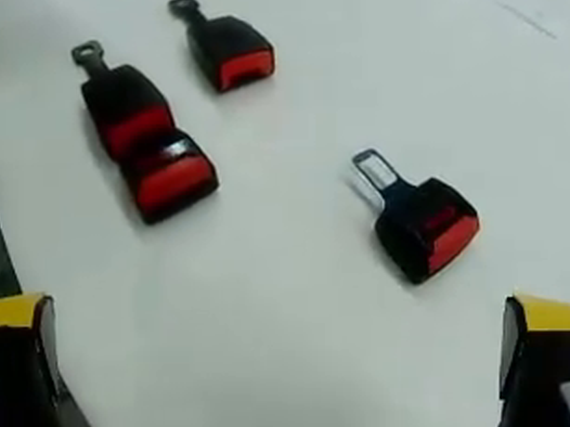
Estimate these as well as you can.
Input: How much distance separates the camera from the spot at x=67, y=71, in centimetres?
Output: 30
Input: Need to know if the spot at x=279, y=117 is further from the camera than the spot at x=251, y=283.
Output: yes
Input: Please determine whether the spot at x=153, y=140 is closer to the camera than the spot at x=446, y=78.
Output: yes
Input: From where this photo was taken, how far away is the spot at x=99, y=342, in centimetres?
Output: 19
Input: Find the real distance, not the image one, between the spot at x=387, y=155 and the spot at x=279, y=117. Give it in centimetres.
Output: 9
